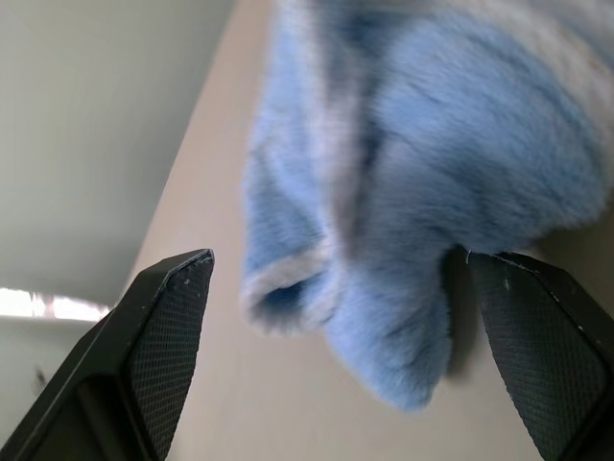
[INFO] depth at the surface at (453, 326) (inches): 4.5
[INFO] towel (x, y): (413, 192)
